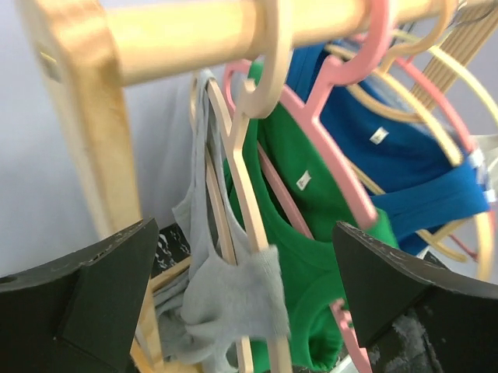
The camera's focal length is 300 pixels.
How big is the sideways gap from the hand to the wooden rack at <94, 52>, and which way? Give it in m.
Estimate: 0.05 m to the left.

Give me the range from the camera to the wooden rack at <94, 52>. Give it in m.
About 0.10 m.

